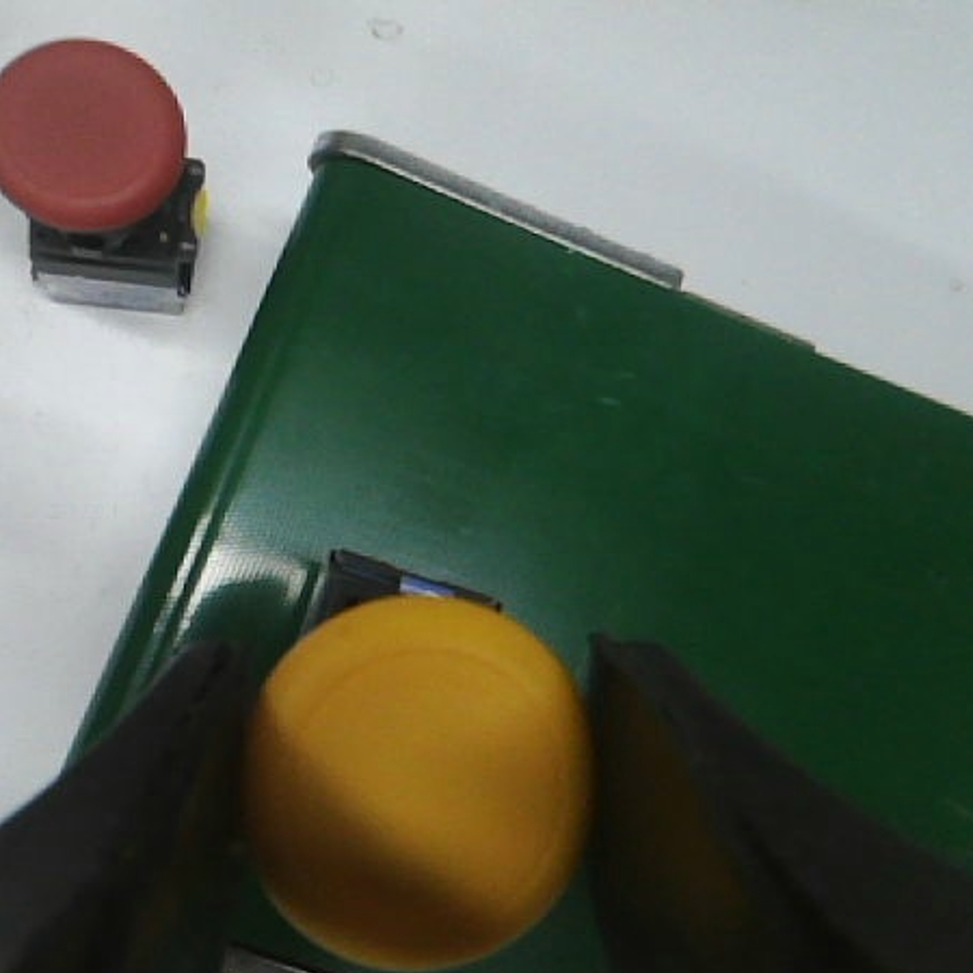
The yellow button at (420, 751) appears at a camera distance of 110 mm.
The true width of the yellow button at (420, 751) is 37 mm.
